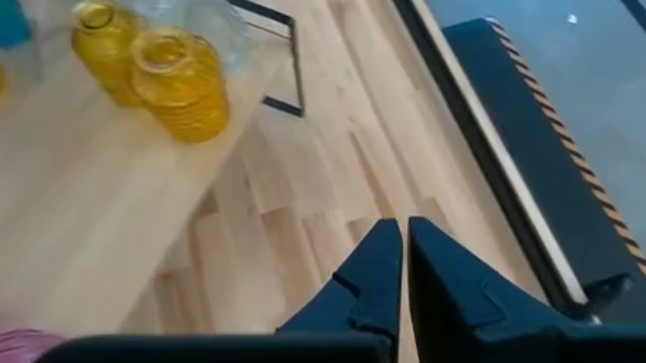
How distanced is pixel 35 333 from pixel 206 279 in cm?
19.5

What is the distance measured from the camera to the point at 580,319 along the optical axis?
471 mm

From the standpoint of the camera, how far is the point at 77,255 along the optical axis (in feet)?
1.294

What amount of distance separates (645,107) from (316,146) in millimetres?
1533

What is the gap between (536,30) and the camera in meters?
1.711

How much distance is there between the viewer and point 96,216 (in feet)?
1.336

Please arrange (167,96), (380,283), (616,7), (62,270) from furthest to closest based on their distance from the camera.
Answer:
(616,7), (62,270), (167,96), (380,283)

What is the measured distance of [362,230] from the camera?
0.548m

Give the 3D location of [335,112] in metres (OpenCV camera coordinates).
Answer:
(0.017, -0.091, 0.609)

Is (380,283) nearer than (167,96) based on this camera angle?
Yes

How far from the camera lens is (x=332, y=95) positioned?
2.032 ft

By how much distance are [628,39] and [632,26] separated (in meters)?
0.074

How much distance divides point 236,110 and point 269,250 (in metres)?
0.177

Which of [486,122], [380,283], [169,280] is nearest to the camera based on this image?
[380,283]

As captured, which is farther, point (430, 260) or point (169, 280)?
point (169, 280)

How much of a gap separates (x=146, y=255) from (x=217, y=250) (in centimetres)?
15.3

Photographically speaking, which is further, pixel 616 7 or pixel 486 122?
pixel 616 7

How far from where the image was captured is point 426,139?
59.0 cm

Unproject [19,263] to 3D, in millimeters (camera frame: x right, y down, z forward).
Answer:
(-243, 65, 393)

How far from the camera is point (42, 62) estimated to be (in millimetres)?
647

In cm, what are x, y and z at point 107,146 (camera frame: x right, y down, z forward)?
(-19.3, -3.2, 43.3)

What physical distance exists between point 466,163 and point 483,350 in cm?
54.5

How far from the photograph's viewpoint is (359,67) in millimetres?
634
